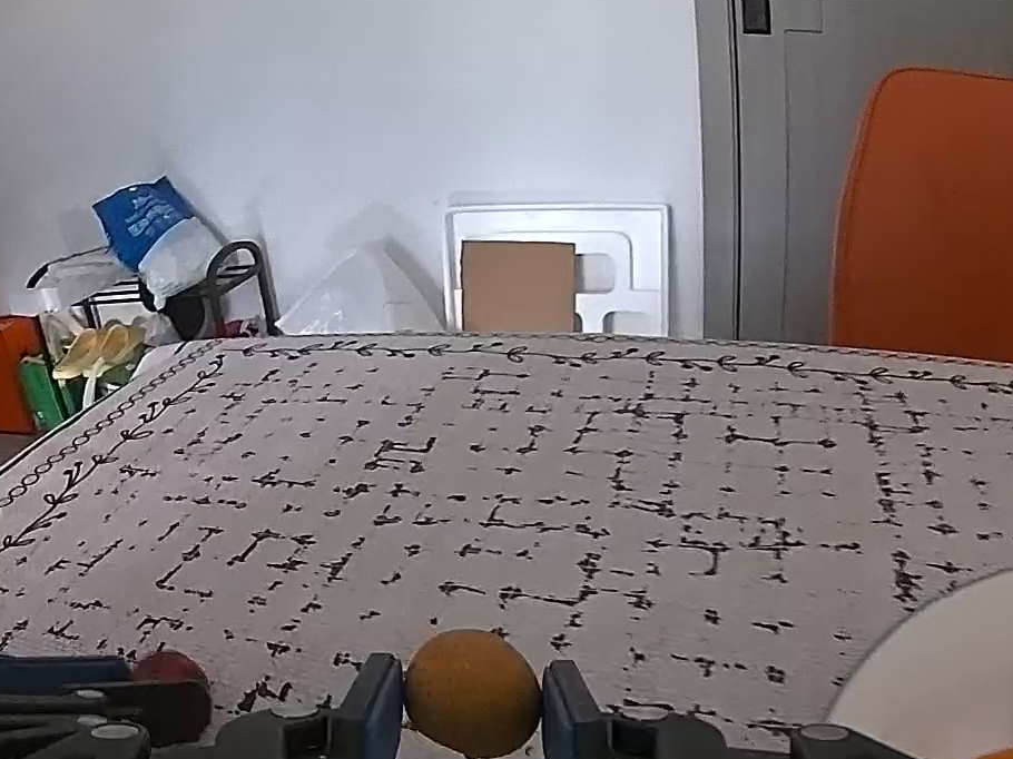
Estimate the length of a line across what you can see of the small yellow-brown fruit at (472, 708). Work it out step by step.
Actual span ≈ 2.0 cm
Endpoints: (472, 630), (472, 758)
Span in the image = 758 − 630 = 128 px
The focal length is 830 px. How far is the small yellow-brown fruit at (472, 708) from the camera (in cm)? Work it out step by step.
Distance = focal length × actual span / span in the image = 830 × 2.0 / 128 = 13.0 cm
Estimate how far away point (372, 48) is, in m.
1.564
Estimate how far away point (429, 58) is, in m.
1.545
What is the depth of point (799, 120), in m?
1.392
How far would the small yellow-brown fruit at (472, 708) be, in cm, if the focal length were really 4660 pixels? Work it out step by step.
Distance = focal length × actual span / span in the image = 4660 × 2.0 / 128 = 72.8 cm
